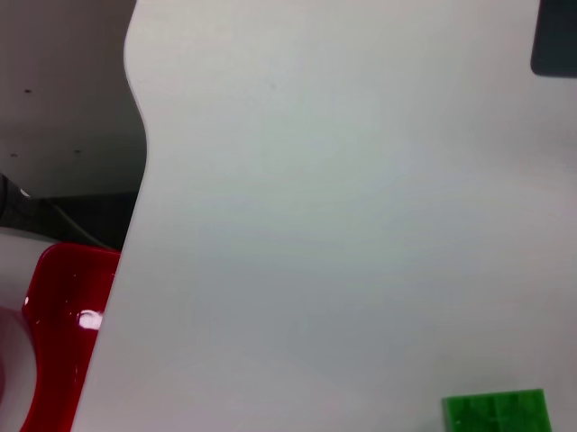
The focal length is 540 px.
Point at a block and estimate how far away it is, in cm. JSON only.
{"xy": [496, 412], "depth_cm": 19.2}
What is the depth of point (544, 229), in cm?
21.4
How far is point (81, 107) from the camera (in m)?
0.703
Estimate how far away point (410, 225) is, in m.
0.216
